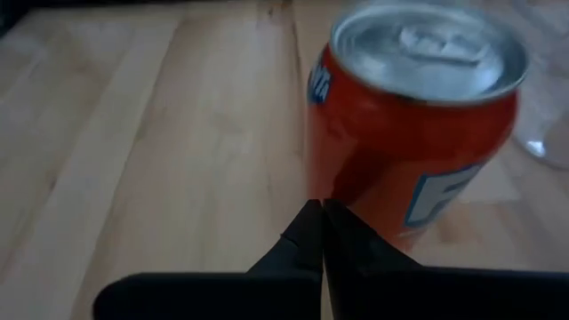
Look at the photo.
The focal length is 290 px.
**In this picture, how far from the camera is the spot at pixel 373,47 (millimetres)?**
90mm

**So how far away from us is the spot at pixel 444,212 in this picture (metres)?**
0.183m

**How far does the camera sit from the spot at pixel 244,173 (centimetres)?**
20.6cm

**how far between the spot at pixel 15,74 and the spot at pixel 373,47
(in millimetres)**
365mm

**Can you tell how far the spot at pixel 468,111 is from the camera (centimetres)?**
7.8cm

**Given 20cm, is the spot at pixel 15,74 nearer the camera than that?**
no

